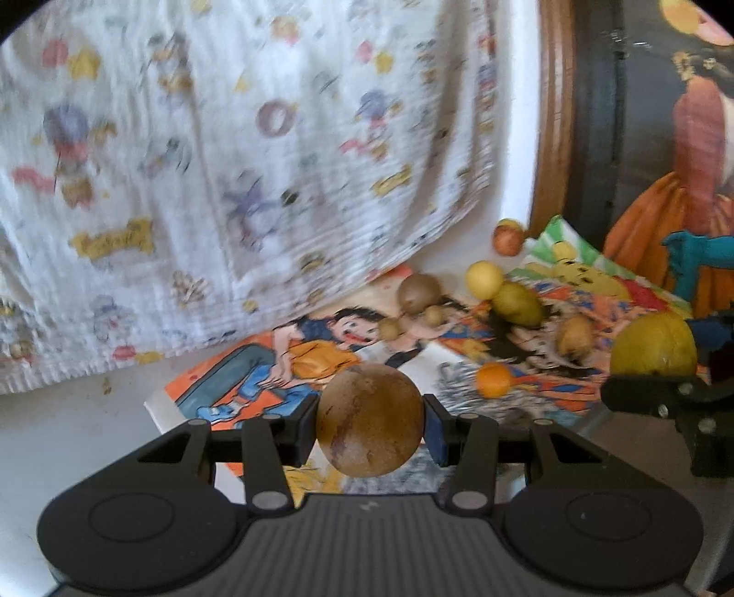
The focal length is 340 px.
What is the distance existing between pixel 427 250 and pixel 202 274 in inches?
15.12

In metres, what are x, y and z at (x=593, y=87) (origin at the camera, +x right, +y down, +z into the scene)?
(0.572, -0.592, 0.574)

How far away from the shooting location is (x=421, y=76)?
1.105 ft

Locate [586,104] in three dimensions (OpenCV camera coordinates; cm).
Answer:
(55.6, -55.1, 60.8)

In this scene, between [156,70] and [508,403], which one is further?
[508,403]

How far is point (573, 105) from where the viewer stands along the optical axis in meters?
0.496

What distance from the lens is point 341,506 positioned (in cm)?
5.8

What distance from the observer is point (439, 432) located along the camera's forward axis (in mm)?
107

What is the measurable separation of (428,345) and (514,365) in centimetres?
10.0

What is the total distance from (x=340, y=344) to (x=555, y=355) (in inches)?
10.12

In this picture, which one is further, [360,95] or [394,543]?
[360,95]

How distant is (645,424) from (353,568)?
36.6 centimetres

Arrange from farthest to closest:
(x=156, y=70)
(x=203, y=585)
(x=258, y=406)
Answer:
1. (x=258, y=406)
2. (x=156, y=70)
3. (x=203, y=585)

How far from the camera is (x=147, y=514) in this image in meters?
0.047

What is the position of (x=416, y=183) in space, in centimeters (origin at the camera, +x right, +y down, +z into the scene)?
(6.1, -17.5, 41.5)

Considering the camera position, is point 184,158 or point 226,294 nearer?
point 184,158

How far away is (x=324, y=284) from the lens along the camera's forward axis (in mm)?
374

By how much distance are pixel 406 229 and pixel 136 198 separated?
13.38 inches

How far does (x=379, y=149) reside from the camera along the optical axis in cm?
34.7

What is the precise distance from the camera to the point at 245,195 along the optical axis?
0.269 metres

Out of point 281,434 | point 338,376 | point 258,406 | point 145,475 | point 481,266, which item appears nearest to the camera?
point 145,475

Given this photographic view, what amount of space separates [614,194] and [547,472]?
0.920m

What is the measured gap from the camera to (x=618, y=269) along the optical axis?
0.576 m
